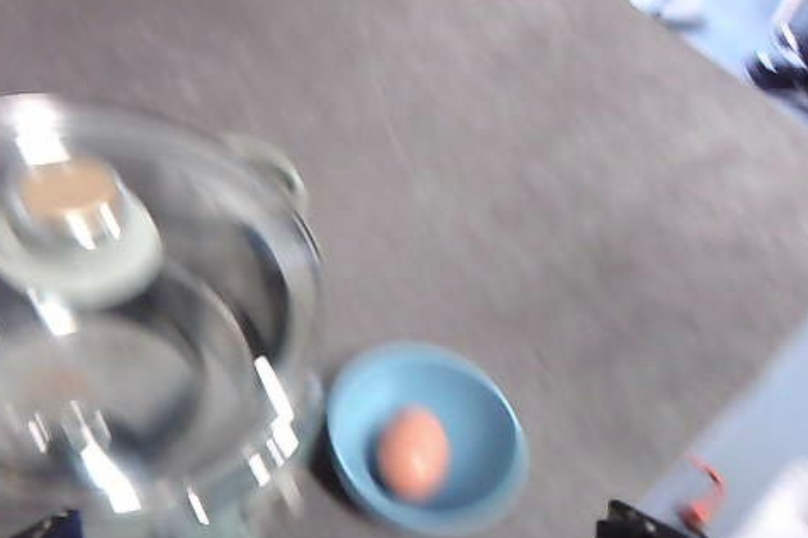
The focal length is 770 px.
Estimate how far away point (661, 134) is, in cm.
75.4
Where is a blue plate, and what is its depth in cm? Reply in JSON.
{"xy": [392, 377], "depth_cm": 48.3}
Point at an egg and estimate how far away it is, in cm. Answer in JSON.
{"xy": [411, 448], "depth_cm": 46.0}
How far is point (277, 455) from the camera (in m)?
0.360
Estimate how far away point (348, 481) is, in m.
0.438
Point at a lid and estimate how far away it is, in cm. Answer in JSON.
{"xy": [56, 297], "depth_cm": 33.7}
